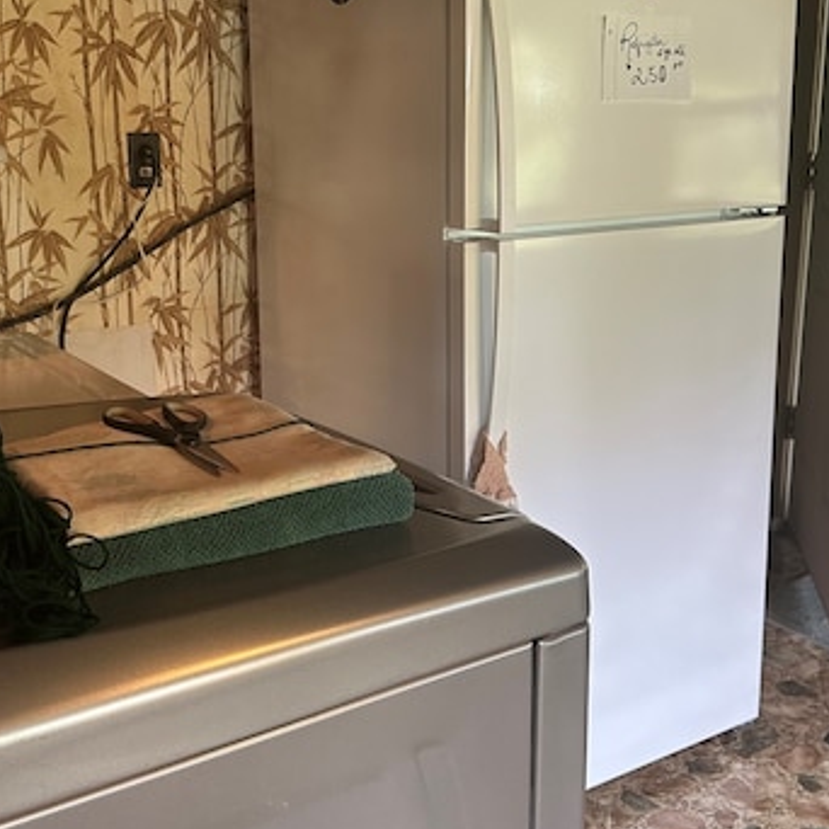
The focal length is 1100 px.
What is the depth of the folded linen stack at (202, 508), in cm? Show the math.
Endpoints: (73, 547), (406, 475)
Real span: about 27.5 cm
Span in the image = sqrt((406 - 73)^2 + (547 - 475)^2) = 341 px
Depth = focal length * real span / span in the image = 1100 * 27.5 / 341 = 88.7 cm
